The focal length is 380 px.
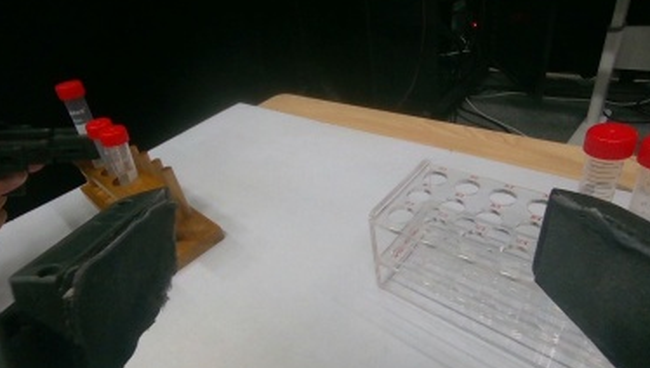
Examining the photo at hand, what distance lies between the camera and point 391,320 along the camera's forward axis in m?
0.27

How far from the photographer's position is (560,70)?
1.92m

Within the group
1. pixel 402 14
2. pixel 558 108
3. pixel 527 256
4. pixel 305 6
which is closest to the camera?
pixel 527 256

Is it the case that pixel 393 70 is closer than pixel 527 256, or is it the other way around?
pixel 527 256

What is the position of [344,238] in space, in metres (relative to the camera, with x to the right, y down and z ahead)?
(0.018, 0.050, 0.344)

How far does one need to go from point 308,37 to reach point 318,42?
52 mm

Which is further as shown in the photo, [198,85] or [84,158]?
[198,85]

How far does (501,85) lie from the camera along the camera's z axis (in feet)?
6.53

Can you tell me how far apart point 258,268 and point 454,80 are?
170.2 centimetres

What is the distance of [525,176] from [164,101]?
3.616 ft

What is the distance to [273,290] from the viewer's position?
30.8cm

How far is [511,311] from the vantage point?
0.26 meters

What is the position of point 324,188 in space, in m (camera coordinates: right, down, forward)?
(-0.001, 0.005, 0.414)

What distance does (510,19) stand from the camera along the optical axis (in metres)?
1.69

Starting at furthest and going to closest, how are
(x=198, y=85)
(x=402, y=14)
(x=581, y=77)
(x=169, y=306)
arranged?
1. (x=581, y=77)
2. (x=402, y=14)
3. (x=198, y=85)
4. (x=169, y=306)

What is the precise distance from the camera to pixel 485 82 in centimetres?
205.4

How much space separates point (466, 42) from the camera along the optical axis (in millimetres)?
1829

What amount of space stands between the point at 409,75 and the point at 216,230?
136.3 cm

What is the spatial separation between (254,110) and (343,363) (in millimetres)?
477

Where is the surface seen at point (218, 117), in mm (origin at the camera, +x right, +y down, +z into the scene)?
(-182, -114, 635)

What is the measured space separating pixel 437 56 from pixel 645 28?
0.67 meters

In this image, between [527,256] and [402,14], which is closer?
[527,256]

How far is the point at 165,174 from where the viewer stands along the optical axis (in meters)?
0.35
